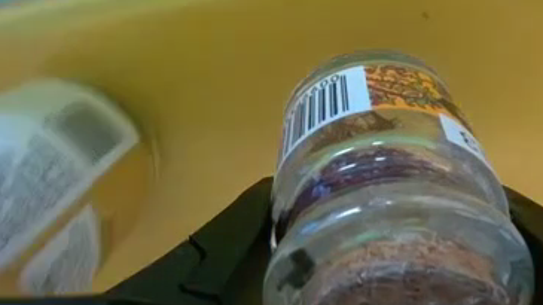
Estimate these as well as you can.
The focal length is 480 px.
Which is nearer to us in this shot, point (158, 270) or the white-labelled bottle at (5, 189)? point (158, 270)
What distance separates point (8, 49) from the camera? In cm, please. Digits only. 17.1
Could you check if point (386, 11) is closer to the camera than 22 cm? Yes.
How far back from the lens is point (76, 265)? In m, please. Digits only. 0.120
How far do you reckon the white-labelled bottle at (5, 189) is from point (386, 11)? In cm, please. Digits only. 11.5
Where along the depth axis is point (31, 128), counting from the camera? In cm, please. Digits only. 12.5
